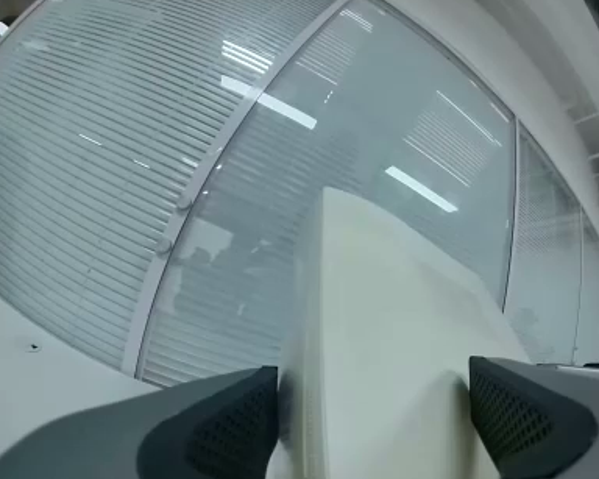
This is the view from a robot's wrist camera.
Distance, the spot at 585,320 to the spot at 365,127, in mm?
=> It's about 2096 mm.
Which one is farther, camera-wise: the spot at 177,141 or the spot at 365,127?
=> I'd go with the spot at 365,127.
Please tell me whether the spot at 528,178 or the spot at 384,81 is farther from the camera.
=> The spot at 528,178.
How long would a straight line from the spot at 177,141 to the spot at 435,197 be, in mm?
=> It comes to 744 mm.
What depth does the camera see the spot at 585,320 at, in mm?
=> Roughly 836 mm.
